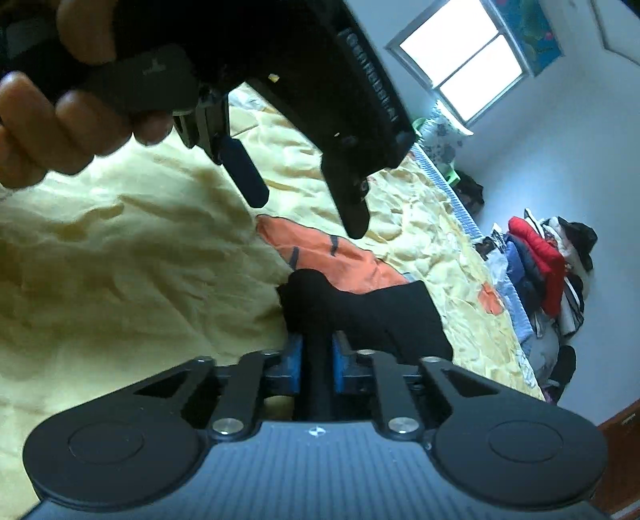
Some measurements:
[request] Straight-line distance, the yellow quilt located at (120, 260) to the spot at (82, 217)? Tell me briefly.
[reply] approx 3cm
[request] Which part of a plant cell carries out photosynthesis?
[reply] The chloroplast.
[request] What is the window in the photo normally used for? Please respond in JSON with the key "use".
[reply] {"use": "letting in daylight and fresh air"}
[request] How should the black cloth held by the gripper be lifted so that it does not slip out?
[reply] Grip it firmly and lift slowly.
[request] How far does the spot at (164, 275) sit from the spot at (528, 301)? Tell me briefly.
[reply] approx 192cm
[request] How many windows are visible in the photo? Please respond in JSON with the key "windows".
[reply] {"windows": 1}
